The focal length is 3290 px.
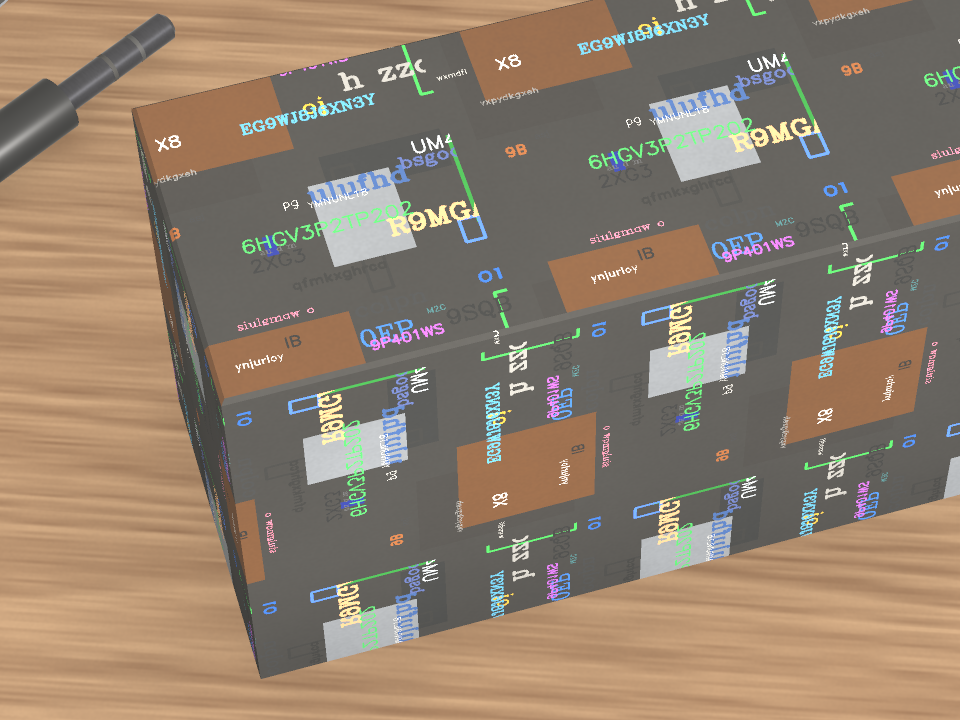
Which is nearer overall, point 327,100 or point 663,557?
point 327,100

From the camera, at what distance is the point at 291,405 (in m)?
0.54

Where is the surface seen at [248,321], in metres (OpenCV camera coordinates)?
(-0.038, -0.006, 0.543)

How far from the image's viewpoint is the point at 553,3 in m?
0.70

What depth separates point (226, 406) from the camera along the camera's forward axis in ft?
1.75

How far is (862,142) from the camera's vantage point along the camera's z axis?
1.844ft

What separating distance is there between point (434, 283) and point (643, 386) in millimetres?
44

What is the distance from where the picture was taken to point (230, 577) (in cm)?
62.2

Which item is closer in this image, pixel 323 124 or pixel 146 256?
pixel 323 124

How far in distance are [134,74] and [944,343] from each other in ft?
0.65

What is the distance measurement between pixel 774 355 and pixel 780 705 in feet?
0.24

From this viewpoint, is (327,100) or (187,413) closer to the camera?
(327,100)

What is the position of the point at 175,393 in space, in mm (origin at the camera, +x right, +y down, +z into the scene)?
(-60, 7, 646)

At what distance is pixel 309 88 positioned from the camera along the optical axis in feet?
1.87

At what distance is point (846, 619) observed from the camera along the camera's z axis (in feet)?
2.02

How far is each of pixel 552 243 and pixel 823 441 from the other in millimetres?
77

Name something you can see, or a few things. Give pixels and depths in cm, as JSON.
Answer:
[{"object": "plug", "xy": [61, 102], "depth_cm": 67.4}]

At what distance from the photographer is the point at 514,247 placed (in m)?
0.55
